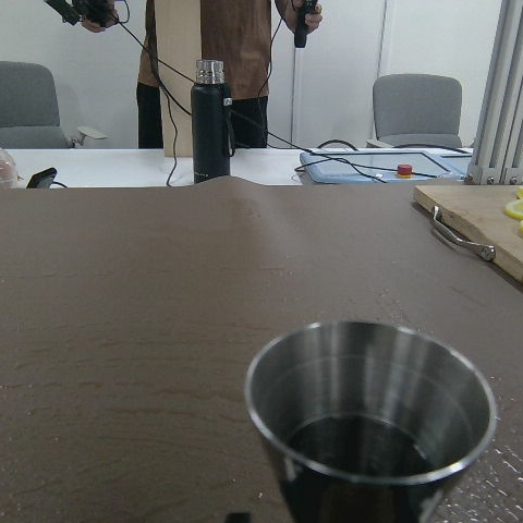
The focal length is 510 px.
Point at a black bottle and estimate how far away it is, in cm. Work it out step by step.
Pixel: (210, 95)
Opposite edges: (192, 121), (229, 121)
Size in the image = 229 − 192 = 37 px
Physical size ≈ 6.8 cm
Depth = focal length × physical size ÷ size in the image = 510 × 6.8 ÷ 37 = 93.7 cm
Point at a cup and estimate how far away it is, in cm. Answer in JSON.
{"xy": [372, 416], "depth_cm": 12.8}
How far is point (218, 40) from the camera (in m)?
1.431
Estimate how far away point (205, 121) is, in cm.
91.8
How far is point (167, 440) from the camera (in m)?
0.240
